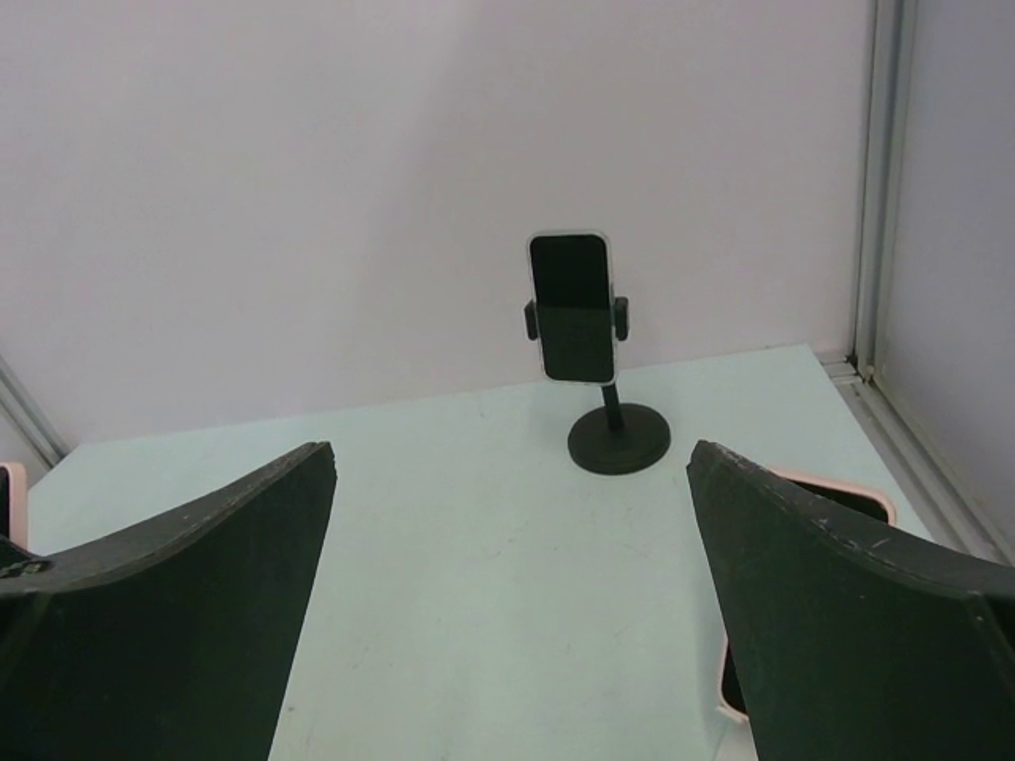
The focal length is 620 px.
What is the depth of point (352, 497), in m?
0.706
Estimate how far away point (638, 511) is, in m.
0.591
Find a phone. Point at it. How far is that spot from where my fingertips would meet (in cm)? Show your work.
Where the fingertips would meet: at (509, 455), depth ≈ 14.9 cm
Phone: at (573, 284), depth ≈ 54.5 cm
Ahead = object depth - fingertip depth = 54.5 - 14.9 = 39.6 cm
Right of the fingertips ≈ 5.3 cm
Down from the fingertips ≈ -10.5 cm
Distance = sqrt(ahead^2 + right^2 + down^2) = sqrt(39.6^2 + 5.3^2 + (-10.5)^2) = 41.3 cm
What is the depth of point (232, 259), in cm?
77.6
